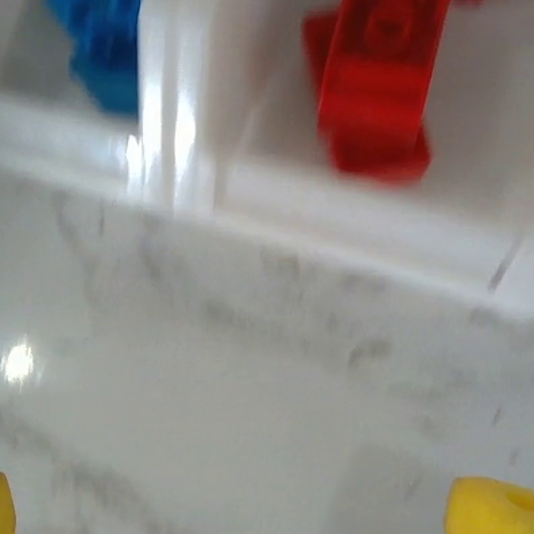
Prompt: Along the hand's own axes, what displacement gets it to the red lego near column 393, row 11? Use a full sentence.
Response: For the tool tip to get to the red lego near column 393, row 11, move it 5.0 centimetres right, 8.4 centimetres up and 11.5 centimetres forward.

